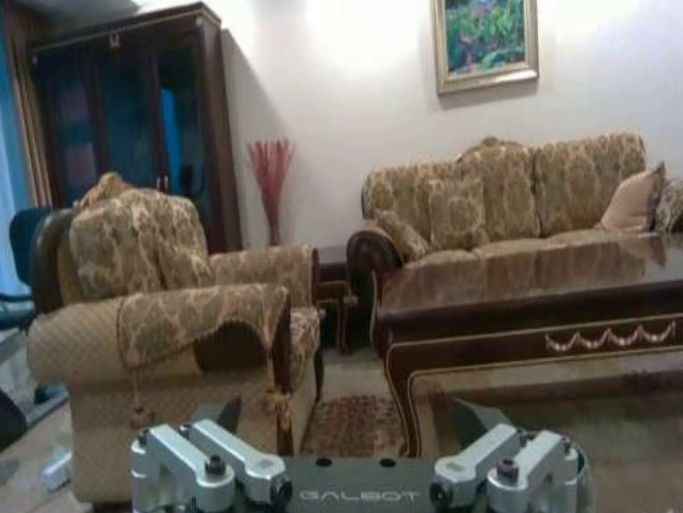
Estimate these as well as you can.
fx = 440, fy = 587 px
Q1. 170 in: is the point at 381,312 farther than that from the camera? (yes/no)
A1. No

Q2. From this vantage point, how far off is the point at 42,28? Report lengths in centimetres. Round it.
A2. 366 cm.

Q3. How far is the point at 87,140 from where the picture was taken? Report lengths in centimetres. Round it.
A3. Approximately 348 cm.

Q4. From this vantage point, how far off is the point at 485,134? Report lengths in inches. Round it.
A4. 139 in.

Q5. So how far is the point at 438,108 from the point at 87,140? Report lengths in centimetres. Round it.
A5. Estimated: 286 cm.

